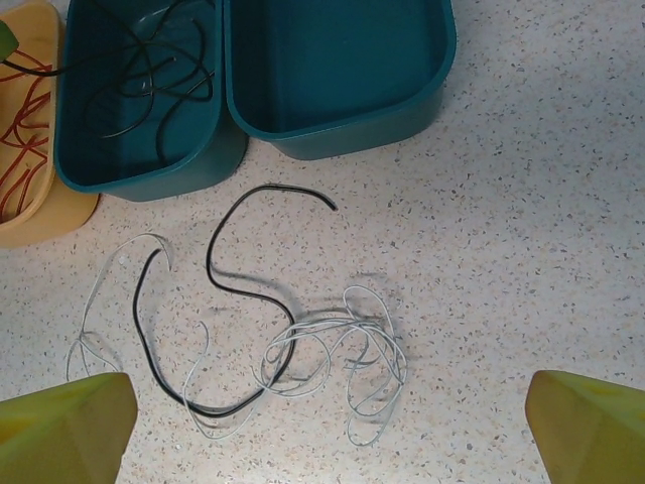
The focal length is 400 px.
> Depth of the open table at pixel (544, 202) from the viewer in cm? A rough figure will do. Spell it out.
Twenty-seven centimetres
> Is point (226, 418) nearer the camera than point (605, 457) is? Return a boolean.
False
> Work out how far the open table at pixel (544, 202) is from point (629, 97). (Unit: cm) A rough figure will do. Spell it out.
Nine centimetres
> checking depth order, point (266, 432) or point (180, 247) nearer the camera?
Point (266, 432)
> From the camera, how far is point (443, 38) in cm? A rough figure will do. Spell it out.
Twenty-six centimetres
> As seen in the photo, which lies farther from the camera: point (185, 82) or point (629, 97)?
Point (185, 82)
